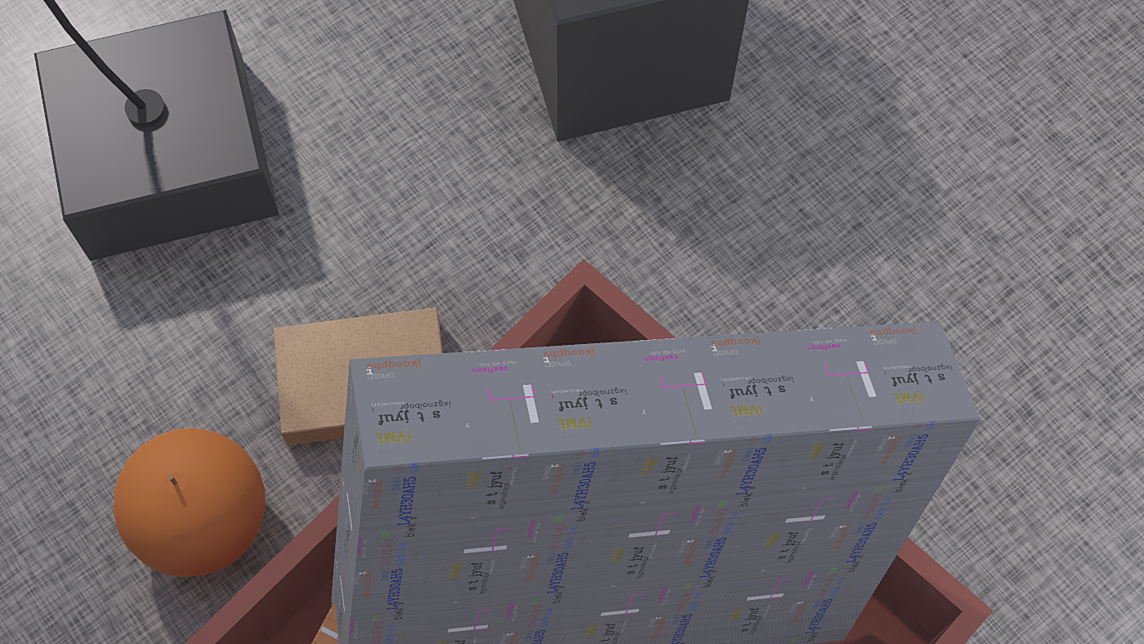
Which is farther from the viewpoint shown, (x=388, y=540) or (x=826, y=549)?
(x=826, y=549)

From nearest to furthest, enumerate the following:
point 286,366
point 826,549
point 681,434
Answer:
point 681,434 → point 826,549 → point 286,366

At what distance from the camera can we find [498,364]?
2.247ft

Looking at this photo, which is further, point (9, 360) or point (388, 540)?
point (9, 360)

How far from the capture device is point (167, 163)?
3.186ft

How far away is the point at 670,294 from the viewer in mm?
1009

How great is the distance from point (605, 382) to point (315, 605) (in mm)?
323

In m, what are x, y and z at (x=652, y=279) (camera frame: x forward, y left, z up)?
(1.013, -0.051, 0.027)

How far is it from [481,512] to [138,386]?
0.37 m

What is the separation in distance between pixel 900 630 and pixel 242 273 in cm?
45.6

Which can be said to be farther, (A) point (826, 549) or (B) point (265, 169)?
(B) point (265, 169)

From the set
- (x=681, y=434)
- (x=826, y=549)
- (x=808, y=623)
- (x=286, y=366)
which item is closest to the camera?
(x=681, y=434)

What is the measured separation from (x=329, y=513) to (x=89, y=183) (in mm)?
261

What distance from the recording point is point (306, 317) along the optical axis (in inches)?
39.43

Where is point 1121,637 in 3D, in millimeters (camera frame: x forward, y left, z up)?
(929, -318, -182)

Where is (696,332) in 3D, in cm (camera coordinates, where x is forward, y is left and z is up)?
(99.9, -7.7, -0.6)

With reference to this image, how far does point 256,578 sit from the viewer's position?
86.3 centimetres

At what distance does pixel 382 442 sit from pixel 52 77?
0.47 meters

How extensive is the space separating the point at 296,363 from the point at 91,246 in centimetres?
15.3

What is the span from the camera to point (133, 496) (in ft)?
2.90

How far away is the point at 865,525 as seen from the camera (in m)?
0.77

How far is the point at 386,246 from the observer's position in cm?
102.0

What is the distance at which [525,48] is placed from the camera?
3.531 feet
